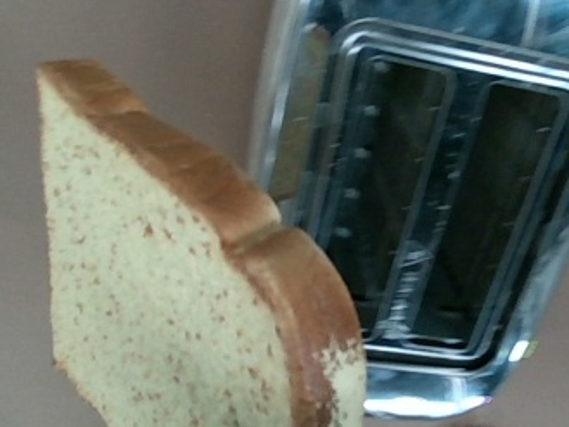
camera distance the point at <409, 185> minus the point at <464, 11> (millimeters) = 41
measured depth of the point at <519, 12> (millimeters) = 259
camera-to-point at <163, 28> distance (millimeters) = 440
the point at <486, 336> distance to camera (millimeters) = 336
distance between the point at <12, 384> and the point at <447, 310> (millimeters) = 396
